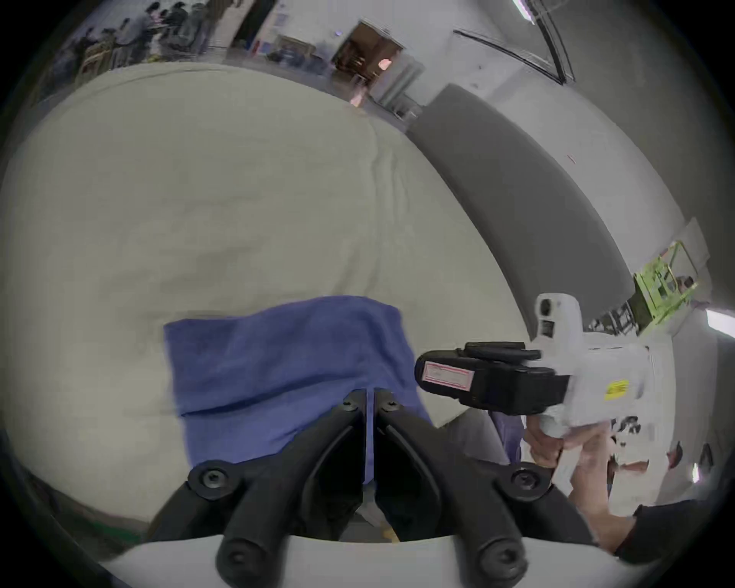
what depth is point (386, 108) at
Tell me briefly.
I'd say 470.7 cm.
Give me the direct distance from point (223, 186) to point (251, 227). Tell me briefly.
About 9.7 cm.
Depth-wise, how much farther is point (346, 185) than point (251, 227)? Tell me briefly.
Point (346, 185) sits 17.6 cm further back.
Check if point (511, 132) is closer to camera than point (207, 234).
No
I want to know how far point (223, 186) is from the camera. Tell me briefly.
Roughly 25.7 cm from the viewpoint.
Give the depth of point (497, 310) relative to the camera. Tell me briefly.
Roughly 60.1 cm.
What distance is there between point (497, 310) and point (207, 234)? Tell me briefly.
72.5 cm
